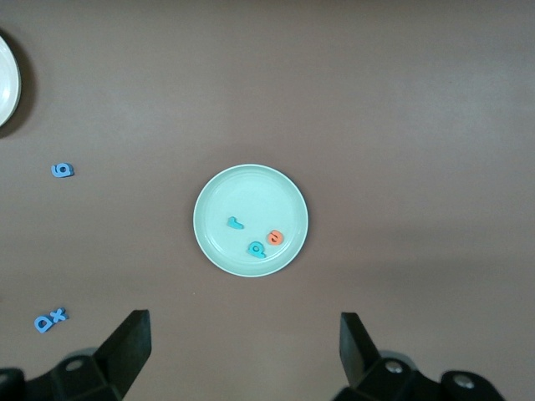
Seen from the camera, the blue plate lies at a depth of 57.9 centimetres.
The width of the blue plate is 19.9 centimetres.
